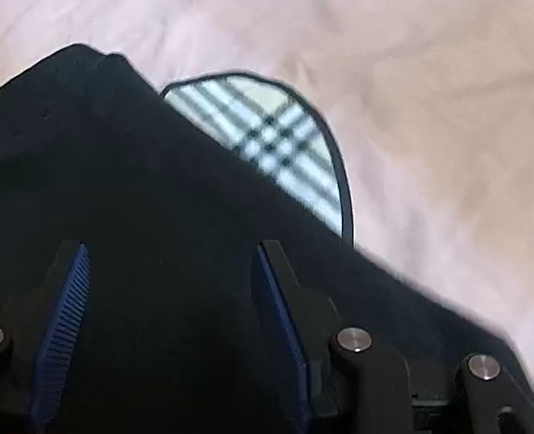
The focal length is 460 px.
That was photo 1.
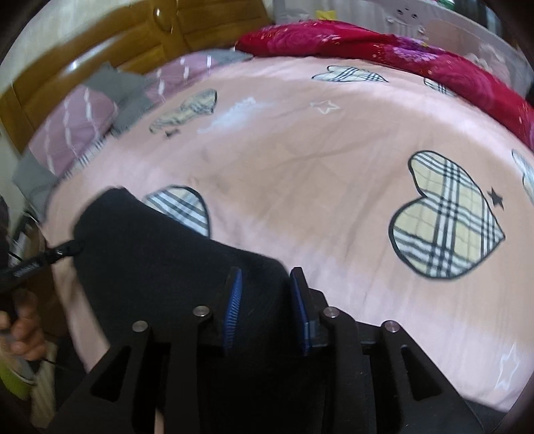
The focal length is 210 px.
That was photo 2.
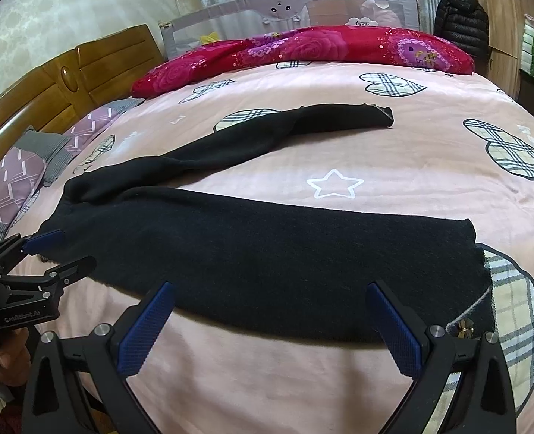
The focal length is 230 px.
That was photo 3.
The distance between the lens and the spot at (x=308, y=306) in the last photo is 14.8 cm.
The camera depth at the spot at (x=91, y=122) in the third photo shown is 73.1 cm.
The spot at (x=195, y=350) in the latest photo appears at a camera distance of 14.7 cm.
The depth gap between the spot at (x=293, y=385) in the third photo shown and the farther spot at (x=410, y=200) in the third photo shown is 8.0 cm.
